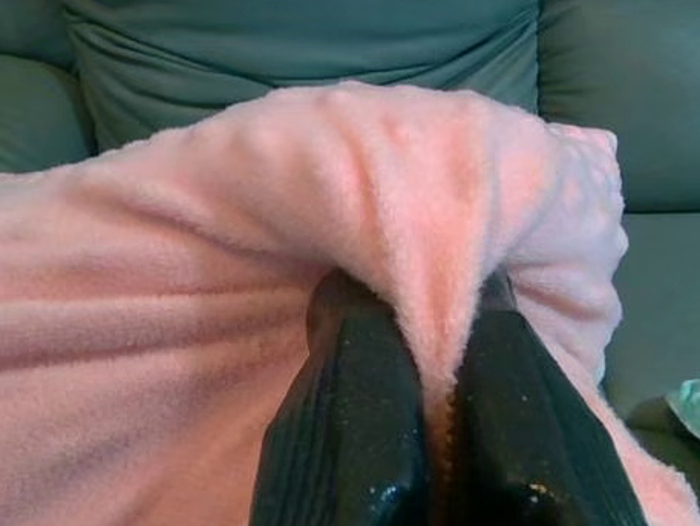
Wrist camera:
Guess how far pixel (147, 13) is from the lens.
62.5 centimeters
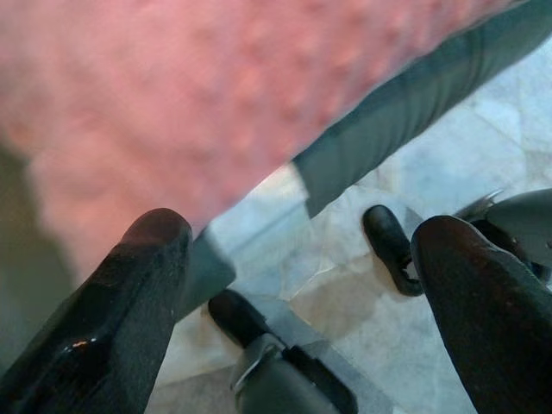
Guess how far pixel (262, 314) is from the lens.
65.1 centimeters
